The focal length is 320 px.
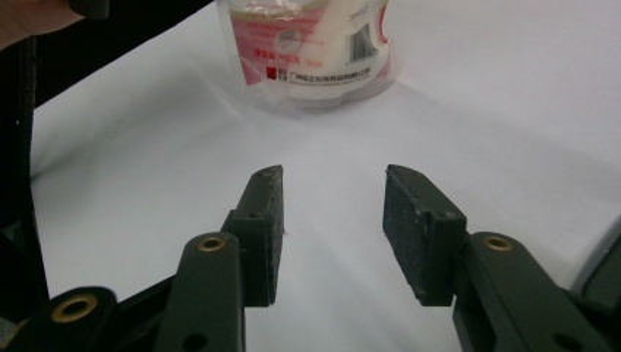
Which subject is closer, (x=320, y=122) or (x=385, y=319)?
(x=385, y=319)

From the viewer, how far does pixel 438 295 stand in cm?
7.7

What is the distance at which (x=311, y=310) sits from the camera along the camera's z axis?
0.162 meters

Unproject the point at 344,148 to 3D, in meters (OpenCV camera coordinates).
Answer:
(0.025, -0.019, 0.220)

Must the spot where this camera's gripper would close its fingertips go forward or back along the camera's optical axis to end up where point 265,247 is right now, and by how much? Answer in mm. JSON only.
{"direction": "back", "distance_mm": 37}

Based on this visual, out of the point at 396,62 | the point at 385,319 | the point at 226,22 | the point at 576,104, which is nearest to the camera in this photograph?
the point at 385,319

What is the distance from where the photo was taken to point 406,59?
0.846 feet

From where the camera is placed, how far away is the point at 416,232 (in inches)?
3.12

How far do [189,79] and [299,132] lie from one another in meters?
0.158

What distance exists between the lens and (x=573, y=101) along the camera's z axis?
0.193 meters

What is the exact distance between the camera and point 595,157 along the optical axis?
0.552 ft

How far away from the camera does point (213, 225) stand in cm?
21.1

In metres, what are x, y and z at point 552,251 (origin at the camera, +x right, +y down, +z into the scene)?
(0.114, 0.035, 0.147)

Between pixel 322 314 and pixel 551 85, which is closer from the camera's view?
pixel 322 314

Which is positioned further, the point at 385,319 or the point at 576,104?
the point at 576,104

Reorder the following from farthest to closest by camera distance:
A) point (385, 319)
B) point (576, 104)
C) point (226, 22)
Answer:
1. point (226, 22)
2. point (576, 104)
3. point (385, 319)

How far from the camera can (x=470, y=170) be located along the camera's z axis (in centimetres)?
18.4

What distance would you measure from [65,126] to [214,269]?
0.373 metres

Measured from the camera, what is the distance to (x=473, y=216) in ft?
0.551

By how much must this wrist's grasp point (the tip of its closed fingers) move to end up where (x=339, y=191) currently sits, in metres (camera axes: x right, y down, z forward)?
(0.010, 0.001, 0.088)

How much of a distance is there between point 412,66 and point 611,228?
163 mm

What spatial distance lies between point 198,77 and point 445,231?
0.312 meters

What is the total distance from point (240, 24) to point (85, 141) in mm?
210

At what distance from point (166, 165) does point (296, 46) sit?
0.470 feet

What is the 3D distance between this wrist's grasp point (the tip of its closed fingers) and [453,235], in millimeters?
47

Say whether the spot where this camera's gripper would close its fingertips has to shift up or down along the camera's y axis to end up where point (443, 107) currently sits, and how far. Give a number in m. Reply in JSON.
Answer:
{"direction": "up", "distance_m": 0.056}

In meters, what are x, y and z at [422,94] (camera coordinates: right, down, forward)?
(0.083, -0.060, 0.231)
